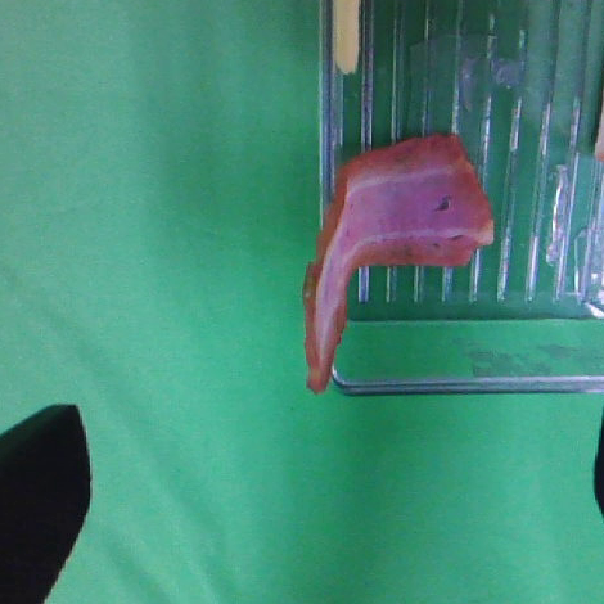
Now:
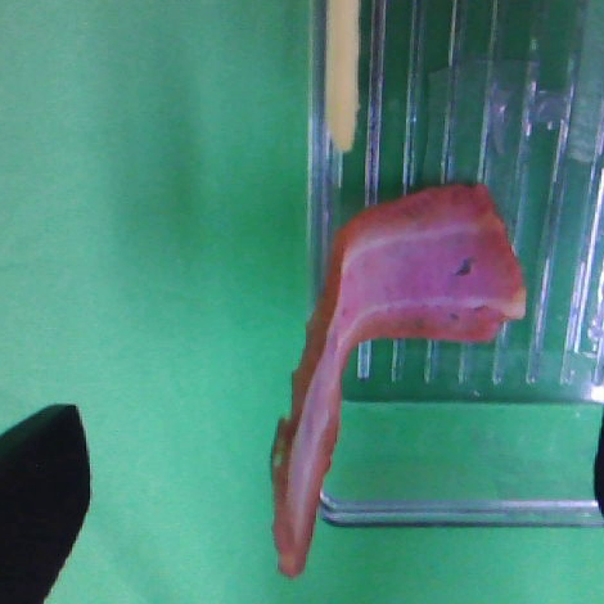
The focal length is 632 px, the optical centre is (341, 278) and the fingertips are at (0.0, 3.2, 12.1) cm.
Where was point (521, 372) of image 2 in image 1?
[492, 292]
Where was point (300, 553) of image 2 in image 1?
[323, 373]
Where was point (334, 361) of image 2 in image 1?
[341, 265]
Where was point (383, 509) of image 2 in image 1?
[385, 384]
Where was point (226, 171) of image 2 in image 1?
[249, 130]
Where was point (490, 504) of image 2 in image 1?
[468, 379]
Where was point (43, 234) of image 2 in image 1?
[98, 184]
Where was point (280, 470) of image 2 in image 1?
[310, 300]
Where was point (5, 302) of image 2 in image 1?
[67, 241]
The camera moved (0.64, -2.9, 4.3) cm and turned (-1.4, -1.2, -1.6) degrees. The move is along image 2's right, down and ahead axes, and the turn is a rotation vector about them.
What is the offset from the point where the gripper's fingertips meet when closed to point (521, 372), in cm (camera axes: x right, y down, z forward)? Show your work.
Match in image 1: (492, 292)
Lens distortion: small
Without the rotation = (492, 292) rotated by (1.4, 1.2, 1.6) degrees = (506, 281)
Disparity in y = 281 - 372 = -91 px
Pixels from centre = 281 - 278 = 3 px
Depth = (focal length × move down - pixels from centre × move ahead) / disparity = (632 × (-2.9) - 3 × 4.3) / (-91) = (-1832.8 - 12.9) / (-91) = -1845.7 / (-91) = 20.3 cm
Right of the camera = (x - centre x) × depth / focal length = (521 - 341) × 20.3 / 632 = 5.8 cm
Down from the camera = (y - centre y) × depth / focal length = (372 - 278) × 20.3 / 632 = 3.0 cm
Offset = (right, down, depth) - fingertips = (5.8, 3.0, 20.3) - (0.0, 3.2, 12.1) = (5.8, -0.2, 8.2) cm
Is that point where the fingertips would close? no
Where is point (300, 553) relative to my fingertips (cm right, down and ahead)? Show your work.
Match in image 1: (323, 373)
Lens distortion: small
Without the rotation = (323, 373) rotated by (1.4, 1.2, 1.6) degrees = (334, 357)
Disparity in y = 357 - 553 = -196 px
Pixels from centre = 357 - 278 = 79 px
Depth = (focal length × move down - pixels from centre × move ahead) / disparity = (632 × (-2.9) - 79 × 4.3) / (-196) = (-1832.8 - 339.7) / (-196) = -2172.5 / (-196) = 11.1 cm
Right of the camera = (x - centre x) × depth / focal length = (300 - 341) × 11.1 / 632 = -0.7 cm
Down from the camera = (y - centre y) × depth / focal length = (553 - 278) × 11.1 / 632 = 4.8 cm
Offset = (right, down, depth) - fingertips = (-0.7, 4.8, 11.1) - (0.0, 3.2, 12.1) = (-0.7, 1.6, -1.0) cm
Is that point where the fingertips would close? maybe
